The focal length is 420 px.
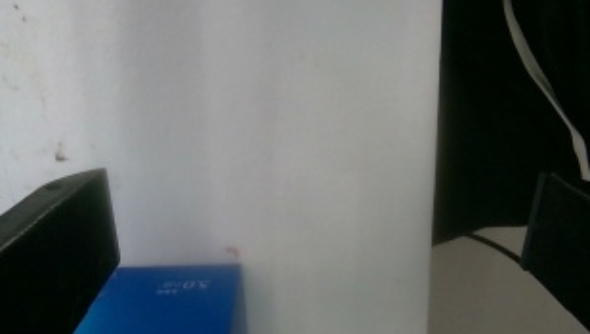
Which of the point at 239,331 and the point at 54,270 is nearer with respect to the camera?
the point at 54,270

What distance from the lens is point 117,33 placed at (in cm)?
25.6

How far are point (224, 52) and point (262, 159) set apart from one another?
0.07 meters

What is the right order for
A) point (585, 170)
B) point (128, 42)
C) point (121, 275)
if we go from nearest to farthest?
point (128, 42) < point (121, 275) < point (585, 170)

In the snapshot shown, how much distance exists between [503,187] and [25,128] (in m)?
0.40

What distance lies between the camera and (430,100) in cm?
27.7

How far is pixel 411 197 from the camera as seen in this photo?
295 mm

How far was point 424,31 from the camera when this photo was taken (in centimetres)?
26.5

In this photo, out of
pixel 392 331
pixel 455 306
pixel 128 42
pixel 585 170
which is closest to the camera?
pixel 128 42

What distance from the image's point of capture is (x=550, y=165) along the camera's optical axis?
375mm

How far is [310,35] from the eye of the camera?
26.2 cm

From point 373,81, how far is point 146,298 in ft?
0.67

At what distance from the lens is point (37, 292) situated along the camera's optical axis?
68 mm

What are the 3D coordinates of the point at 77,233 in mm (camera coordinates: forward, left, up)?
(80, 43, -13)

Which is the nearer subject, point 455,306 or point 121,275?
point 121,275

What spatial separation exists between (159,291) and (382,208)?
0.16 m

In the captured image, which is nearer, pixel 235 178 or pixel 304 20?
pixel 304 20

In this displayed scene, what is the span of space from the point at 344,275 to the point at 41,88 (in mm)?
247

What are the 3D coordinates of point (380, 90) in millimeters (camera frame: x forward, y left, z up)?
(274, -56, 50)

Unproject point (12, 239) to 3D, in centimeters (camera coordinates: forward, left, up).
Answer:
(6.3, 4.5, -1.1)

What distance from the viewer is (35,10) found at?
25.0 centimetres

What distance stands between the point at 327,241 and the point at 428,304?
0.317 feet

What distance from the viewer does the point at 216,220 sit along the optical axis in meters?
0.29
